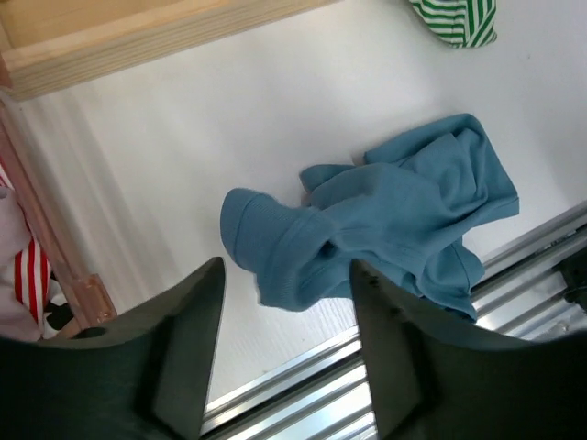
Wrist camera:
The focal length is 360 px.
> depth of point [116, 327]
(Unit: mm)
approximately 79 mm
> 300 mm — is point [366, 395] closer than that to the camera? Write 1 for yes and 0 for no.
0
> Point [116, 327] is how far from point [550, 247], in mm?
approximately 478 mm
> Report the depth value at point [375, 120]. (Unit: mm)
approximately 396 mm
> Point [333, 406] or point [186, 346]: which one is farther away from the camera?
point [333, 406]
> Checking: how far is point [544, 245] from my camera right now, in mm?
approximately 414 mm
